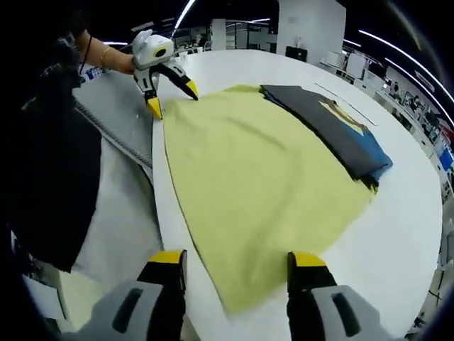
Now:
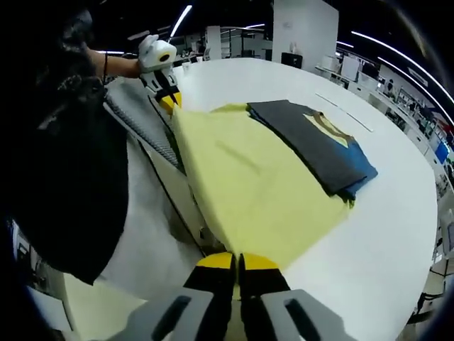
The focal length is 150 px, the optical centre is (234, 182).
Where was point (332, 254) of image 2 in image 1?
hidden
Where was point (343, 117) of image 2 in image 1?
[348, 110]
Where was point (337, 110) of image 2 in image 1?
[342, 103]
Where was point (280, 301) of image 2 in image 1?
on the gripper
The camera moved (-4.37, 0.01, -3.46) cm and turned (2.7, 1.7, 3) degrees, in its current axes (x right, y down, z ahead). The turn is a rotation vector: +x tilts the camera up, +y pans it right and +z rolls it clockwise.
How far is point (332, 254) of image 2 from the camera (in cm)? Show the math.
Match in image 1: hidden, so can't triangulate
Depth ≈ 14.2 cm
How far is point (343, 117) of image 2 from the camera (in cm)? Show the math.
Match in image 1: (348, 110)
Lens distortion: too large to triangulate
Depth ≈ 37.3 cm
